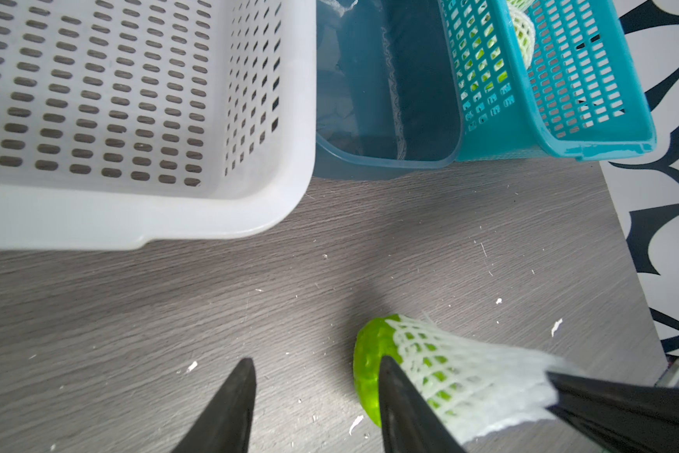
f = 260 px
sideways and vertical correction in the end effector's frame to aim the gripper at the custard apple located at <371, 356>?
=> 4.1 centimeters to the right, 6.8 centimeters down
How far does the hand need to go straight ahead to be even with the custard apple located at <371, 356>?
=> About 5.9 centimeters
